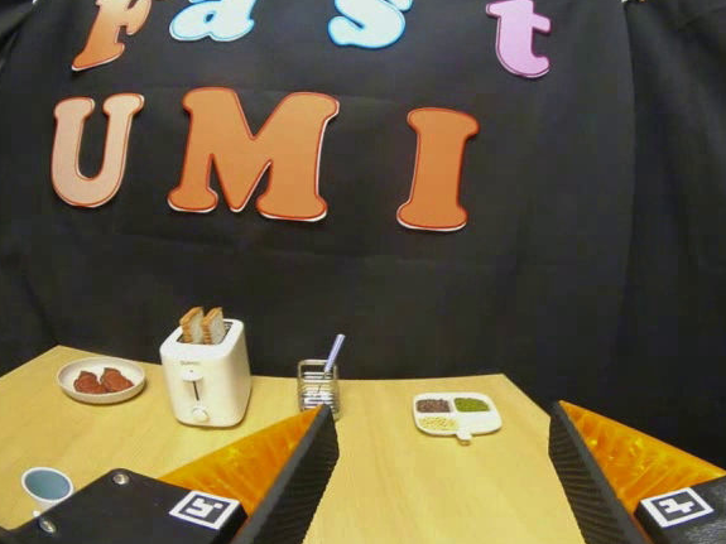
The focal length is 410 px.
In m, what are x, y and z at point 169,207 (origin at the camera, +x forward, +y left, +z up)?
(0.866, 0.449, 0.155)

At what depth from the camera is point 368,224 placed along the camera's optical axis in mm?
881

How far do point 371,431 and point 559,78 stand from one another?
1039 millimetres

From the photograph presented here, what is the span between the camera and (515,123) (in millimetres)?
874

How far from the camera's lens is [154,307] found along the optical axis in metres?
0.906

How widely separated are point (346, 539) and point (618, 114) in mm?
1206

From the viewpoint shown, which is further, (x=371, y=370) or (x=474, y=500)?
(x=371, y=370)

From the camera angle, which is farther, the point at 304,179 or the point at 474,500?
the point at 304,179

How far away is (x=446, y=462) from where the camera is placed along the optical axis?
0.586 meters

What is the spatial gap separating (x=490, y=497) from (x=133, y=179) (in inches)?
39.71

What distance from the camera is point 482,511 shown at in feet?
1.475

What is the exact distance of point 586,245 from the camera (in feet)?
2.975

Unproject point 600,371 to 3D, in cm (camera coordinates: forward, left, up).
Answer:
(94.8, -61.6, -32.3)

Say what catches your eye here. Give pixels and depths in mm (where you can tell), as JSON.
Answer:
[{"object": "utensil", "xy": [318, 385], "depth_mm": 756}, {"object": "wooden table", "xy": [436, 539], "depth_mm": 405}, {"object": "divided white dish", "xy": [457, 413], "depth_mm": 723}, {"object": "white toaster", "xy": [206, 372], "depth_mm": 635}, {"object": "pale blue cup", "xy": [47, 486]}]

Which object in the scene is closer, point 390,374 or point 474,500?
point 474,500

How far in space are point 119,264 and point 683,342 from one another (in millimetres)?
1361

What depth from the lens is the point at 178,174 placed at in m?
0.854

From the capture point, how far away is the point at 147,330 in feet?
3.006
